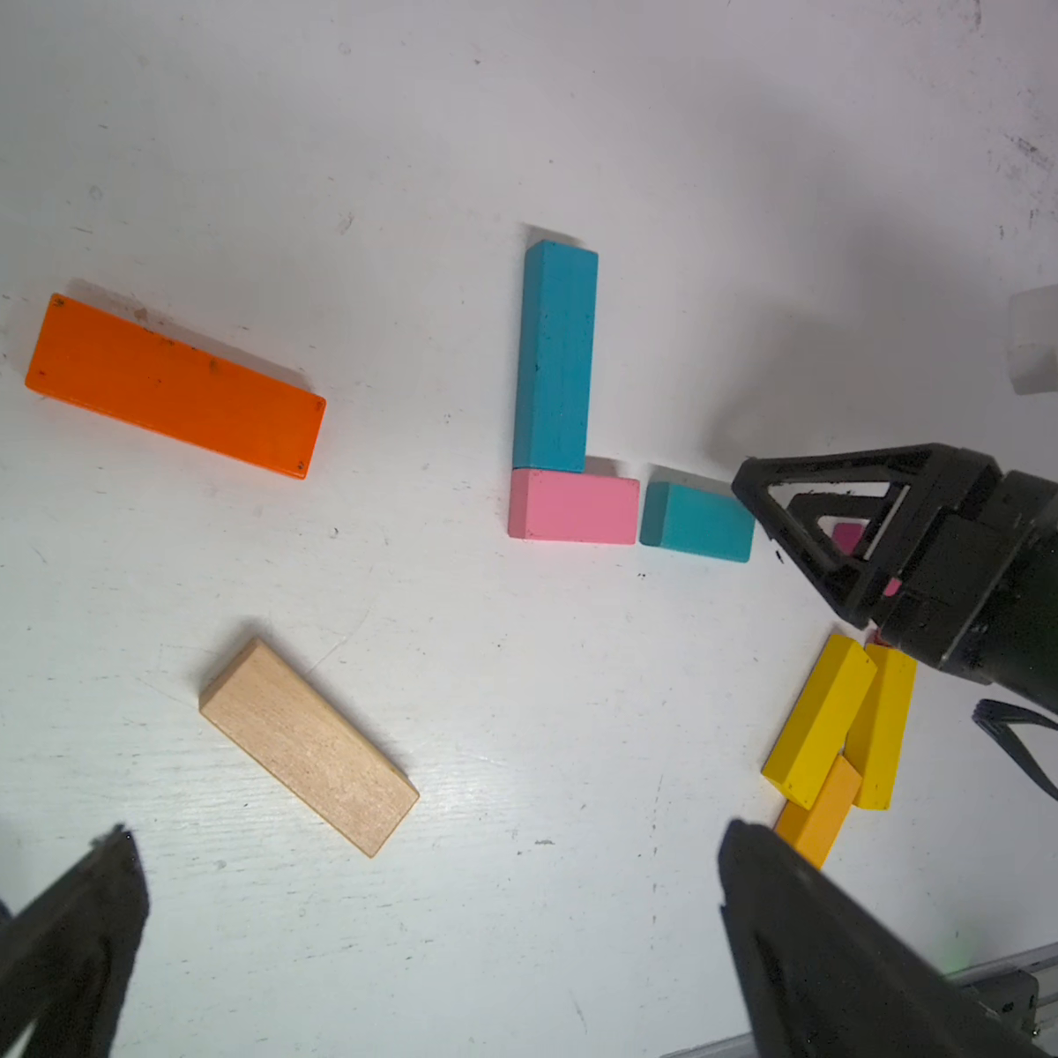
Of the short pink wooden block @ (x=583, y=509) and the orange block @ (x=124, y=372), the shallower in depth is the orange block.
